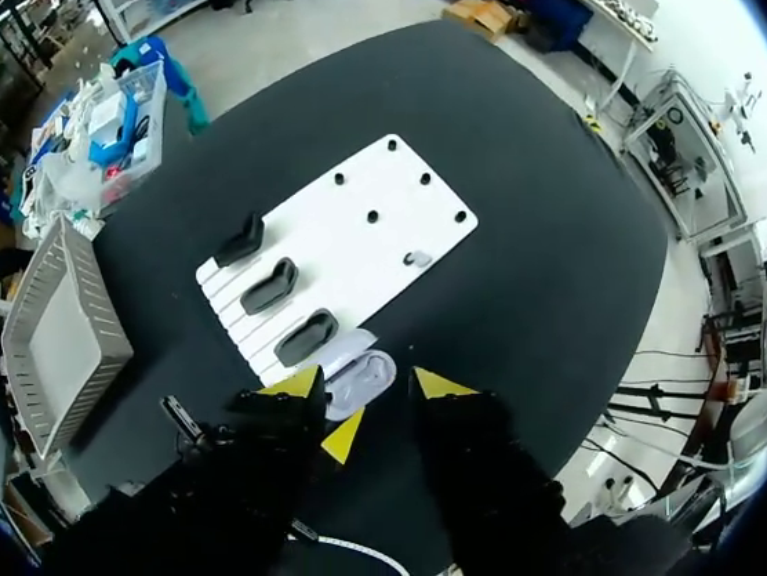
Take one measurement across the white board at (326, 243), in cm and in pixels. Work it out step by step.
Actual size: about 16.0 cm
Opposite edges: (291, 196), (376, 310)
Size in pixels = sqrt((376 - 291)^2 + (310 - 196)^2) = 142 px
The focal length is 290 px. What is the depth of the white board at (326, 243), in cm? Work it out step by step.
Depth = focal length * actual size / size in pixels = 290 * 16.0 / 142 = 32.7 cm
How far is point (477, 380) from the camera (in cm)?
28.8
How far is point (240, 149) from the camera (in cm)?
34.8
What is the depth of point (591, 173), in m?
0.372
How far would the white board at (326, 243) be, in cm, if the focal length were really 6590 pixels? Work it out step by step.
Depth = focal length * actual size / size in pixels = 6590 * 16.0 / 142 = 742.5 cm
